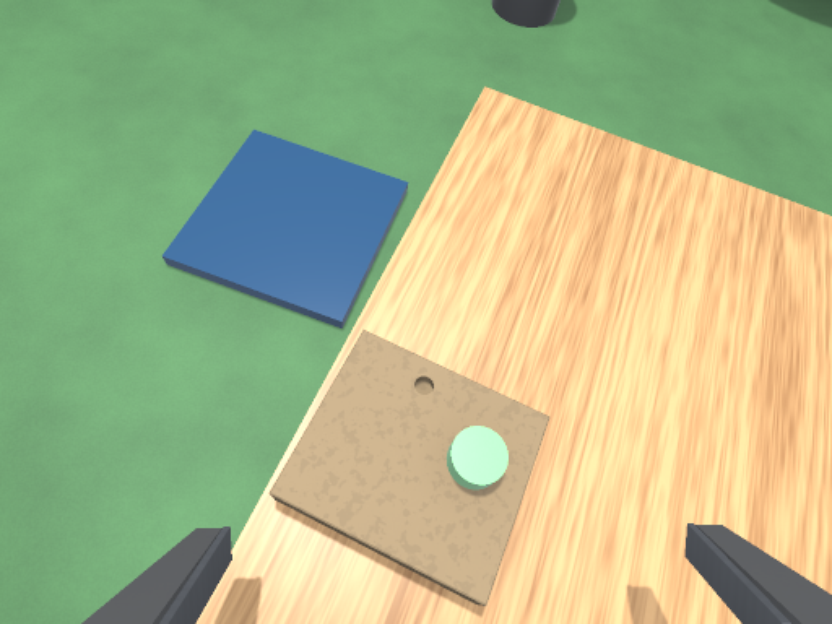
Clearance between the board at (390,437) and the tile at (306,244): 1 centimetre
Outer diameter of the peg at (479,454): 2 centimetres
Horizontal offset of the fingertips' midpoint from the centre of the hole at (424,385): 5 centimetres
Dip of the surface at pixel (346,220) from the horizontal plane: 0 deg
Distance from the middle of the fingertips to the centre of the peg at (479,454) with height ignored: 3 centimetres
